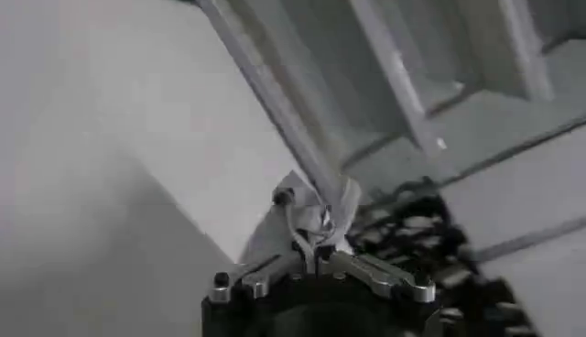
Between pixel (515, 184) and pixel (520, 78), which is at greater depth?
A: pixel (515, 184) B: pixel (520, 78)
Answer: A
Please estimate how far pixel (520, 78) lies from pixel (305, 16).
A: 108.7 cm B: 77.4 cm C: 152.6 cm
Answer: B
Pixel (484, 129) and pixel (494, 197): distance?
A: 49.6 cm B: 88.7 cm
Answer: B
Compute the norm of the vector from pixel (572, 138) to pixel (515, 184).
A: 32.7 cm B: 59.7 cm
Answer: A
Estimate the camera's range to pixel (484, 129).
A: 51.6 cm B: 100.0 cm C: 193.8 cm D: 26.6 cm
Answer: B
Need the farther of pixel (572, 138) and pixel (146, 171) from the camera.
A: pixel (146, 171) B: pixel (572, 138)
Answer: B
